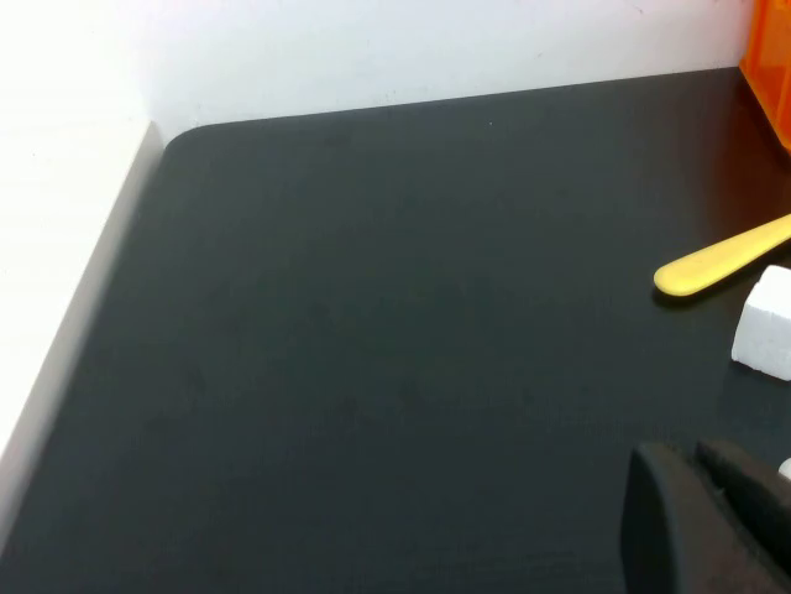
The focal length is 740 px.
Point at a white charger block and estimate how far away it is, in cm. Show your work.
Pixel: (761, 343)
Endpoints: (761, 276), (761, 370)
Apparent span = 370 - 276 = 94 px
Physical span ≈ 4.0 cm
Depth = focal length * physical span / apparent span = 740 * 4.0 / 94 = 31.5 cm
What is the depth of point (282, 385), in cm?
35.5
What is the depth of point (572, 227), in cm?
41.6
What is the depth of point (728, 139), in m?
0.46
